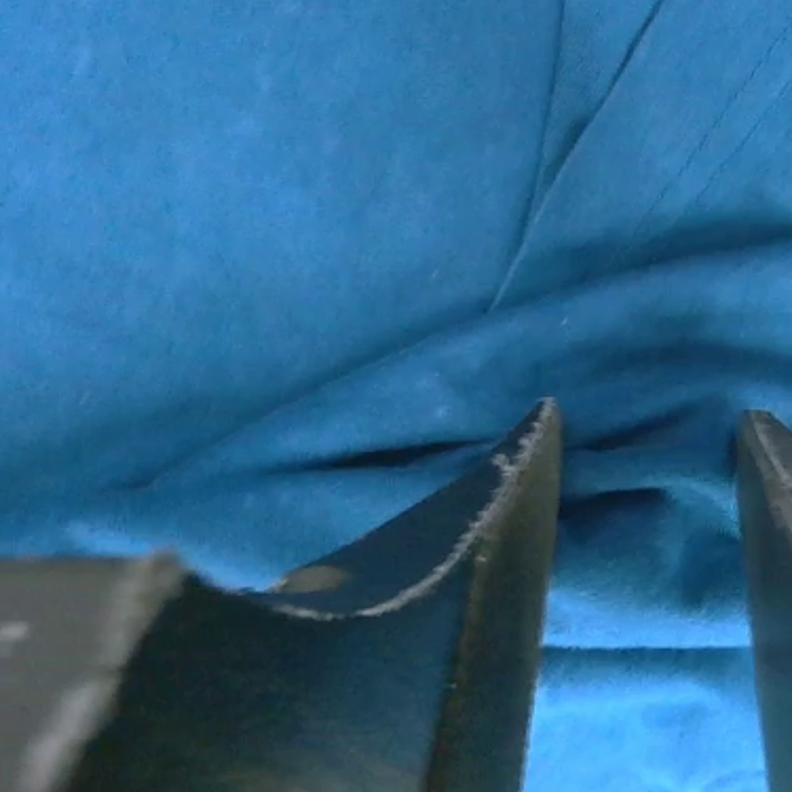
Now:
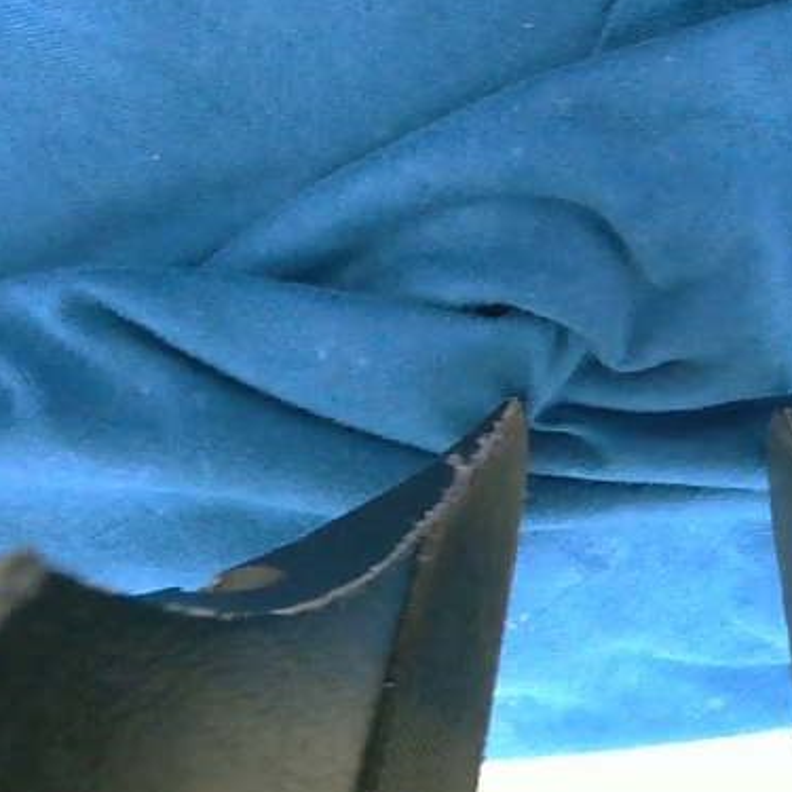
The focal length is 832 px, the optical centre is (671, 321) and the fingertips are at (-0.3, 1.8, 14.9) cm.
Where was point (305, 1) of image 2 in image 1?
[229, 261]
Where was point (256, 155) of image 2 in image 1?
[182, 390]
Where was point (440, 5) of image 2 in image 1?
[353, 260]
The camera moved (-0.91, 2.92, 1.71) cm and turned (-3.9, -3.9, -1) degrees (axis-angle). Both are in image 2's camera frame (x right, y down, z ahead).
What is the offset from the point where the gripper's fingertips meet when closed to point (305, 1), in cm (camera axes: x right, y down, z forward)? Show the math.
Same point in image 1: (229, 261)
Lens distortion: small
With the camera's turn undone = (229, 261) rotated by (3.9, 3.9, 1) degrees = (298, 200)
Disparity in y = 200 - 1 = 199 px
Pixels from centre = 200 - 321 = -121 px
Depth = (focal length * move down - pixels from centre * move ahead) / disparity = (832 * 2.92 - (-121) * 1.71) / 199 = (2429.44 - (-206.91)) / 199 = 2636.35 / 199 = 13.2 cm
Right of the camera = (x - centre x) * depth / focal length = (305 - 671) * 13.2 / 832 = -5.8 cm
Down from the camera = (y - centre y) * depth / focal length = (1 - 321) * 13.2 / 832 = -5.1 cm
From the fingertips = (right, down, depth) - fingertips = (-5.8, -5.1, 13.2) - (-0.3, 1.8, 14.9) = (-5.5, -6.9, -1.7) cm
If I closed now, would that point be between the fingertips? no
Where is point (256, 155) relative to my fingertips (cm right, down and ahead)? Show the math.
Same point in image 1: (182, 390)
Lens distortion: small
With the camera's turn undone = (182, 390) rotated by (3.9, 3.9, 1) degrees = (256, 324)
Disparity in y = 324 - 155 = 169 px
Pixels from centre = 324 - 321 = 3 px
Depth = (focal length * move down - pixels from centre * move ahead) / disparity = (832 * 2.92 - 3 * 1.71) / 169 = (2429.44 - 5.13) / 169 = 2424.31 / 169 = 14.3 cm
Right of the camera = (x - centre x) * depth / focal length = (256 - 671) * 14.3 / 832 = -7.1 cm
Down from the camera = (y - centre y) * depth / focal length = (155 - 321) * 14.3 / 832 = -2.9 cm
From the fingertips = (right, down, depth) - fingertips = (-7.1, -2.9, 14.3) - (-0.3, 1.8, 14.9) = (-6.8, -4.7, -0.6) cm
If I closed now, would that point be between the fingertips? no
